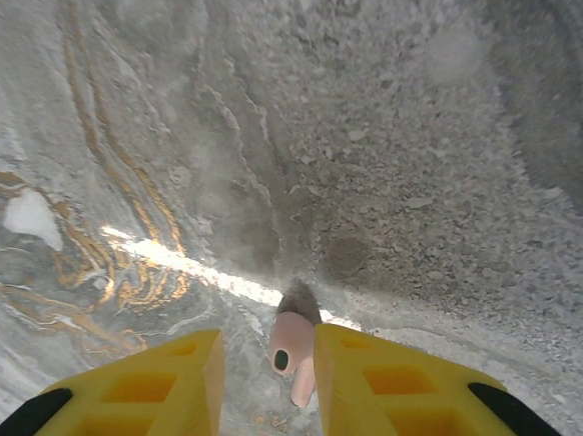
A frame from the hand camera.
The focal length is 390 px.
How far are the fingers' ends from the pale pink earbud at (293, 354)?
1.1 cm

